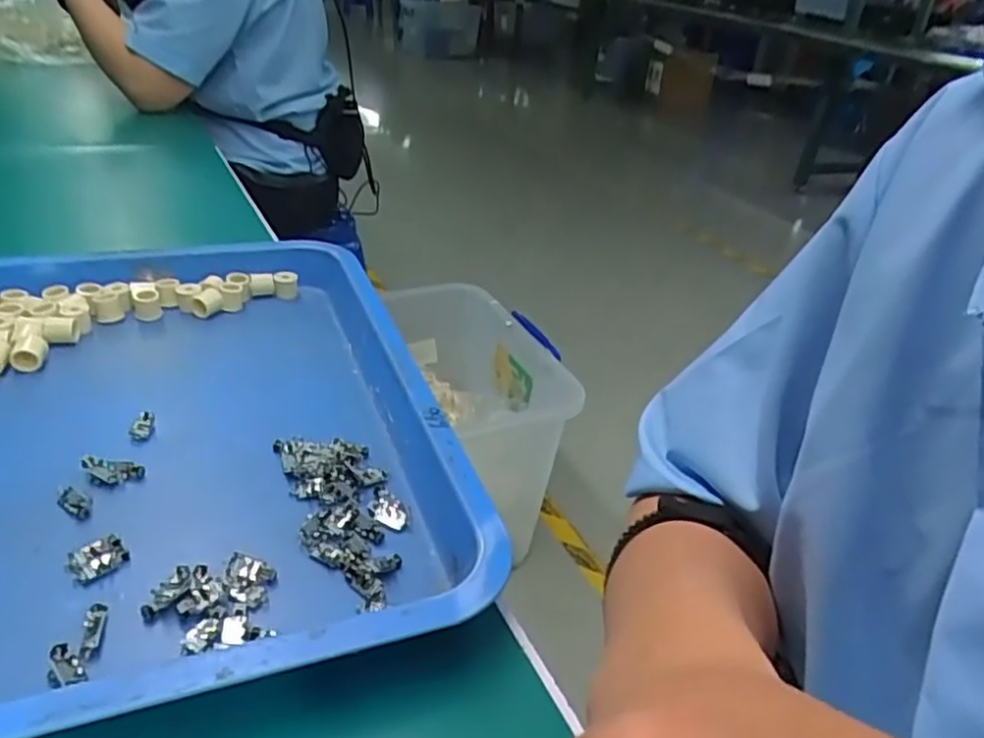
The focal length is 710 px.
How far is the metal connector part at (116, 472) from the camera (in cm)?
40.6
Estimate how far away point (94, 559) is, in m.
0.355
